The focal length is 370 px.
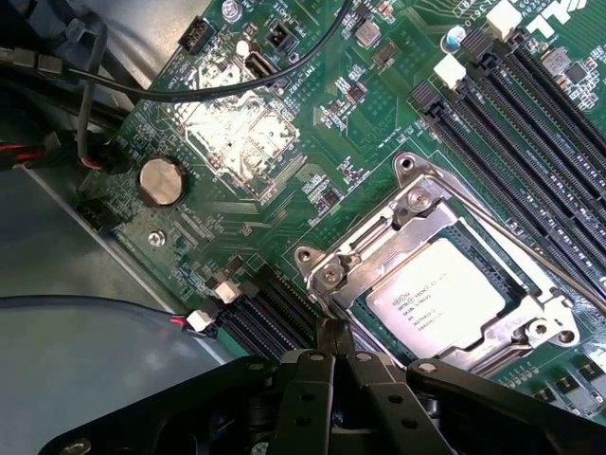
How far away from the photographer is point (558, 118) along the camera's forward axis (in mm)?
125

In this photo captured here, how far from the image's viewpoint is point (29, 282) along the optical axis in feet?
0.444

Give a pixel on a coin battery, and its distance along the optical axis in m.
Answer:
(161, 180), 0.160 m

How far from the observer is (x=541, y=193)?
0.133 metres

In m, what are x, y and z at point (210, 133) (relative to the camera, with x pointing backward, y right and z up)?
(-0.155, -0.038, 0.041)

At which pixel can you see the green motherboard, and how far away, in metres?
(284, 57), 0.142 metres

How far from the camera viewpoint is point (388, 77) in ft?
0.446

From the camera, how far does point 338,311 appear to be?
0.525 feet

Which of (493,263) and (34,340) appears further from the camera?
(493,263)

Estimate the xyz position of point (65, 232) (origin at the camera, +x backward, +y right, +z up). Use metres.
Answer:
(-0.162, -0.104, 0.000)

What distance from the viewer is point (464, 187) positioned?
140 millimetres

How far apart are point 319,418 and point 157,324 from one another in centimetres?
11.0

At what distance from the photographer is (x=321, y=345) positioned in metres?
0.129

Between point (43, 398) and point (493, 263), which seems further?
point (493, 263)

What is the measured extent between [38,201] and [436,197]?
6.61 inches

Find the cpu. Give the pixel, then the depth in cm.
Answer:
[436, 300], 14.6 cm

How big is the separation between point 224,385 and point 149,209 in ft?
0.343

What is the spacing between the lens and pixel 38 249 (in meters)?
0.147

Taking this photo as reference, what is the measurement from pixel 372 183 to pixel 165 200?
89 millimetres
